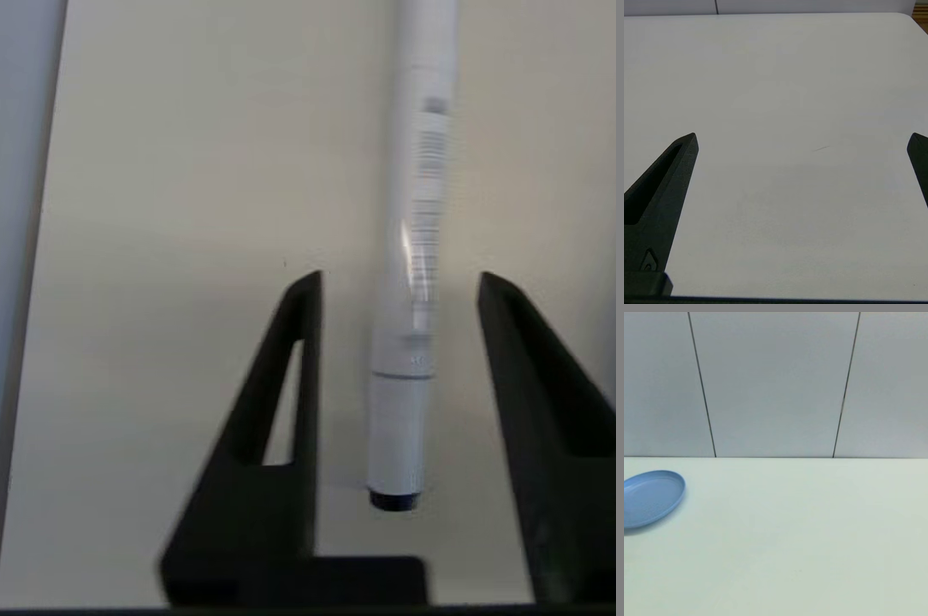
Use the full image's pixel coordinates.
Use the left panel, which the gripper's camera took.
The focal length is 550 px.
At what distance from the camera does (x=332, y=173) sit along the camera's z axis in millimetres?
174

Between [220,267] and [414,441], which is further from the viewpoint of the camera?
[220,267]

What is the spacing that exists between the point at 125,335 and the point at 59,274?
0.03 metres

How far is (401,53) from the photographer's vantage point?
0.17 m

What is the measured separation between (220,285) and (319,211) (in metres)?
0.04

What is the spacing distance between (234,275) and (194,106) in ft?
0.19

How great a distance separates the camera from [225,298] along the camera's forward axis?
18.1 centimetres

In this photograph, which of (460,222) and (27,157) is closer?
(460,222)

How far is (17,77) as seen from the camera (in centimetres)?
19.1

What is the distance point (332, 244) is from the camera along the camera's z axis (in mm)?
174

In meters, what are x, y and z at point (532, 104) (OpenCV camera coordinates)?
(0.068, -0.062, 0.161)

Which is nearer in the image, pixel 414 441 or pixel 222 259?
pixel 414 441

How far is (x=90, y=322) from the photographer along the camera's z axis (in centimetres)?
19.2

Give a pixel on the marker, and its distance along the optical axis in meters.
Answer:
[414, 257], 0.162 meters

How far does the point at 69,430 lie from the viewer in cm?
19.3

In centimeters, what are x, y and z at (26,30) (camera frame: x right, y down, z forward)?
(-9.0, -9.0, 18.9)

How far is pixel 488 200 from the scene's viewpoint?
163 millimetres

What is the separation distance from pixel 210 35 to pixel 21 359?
12.6 centimetres
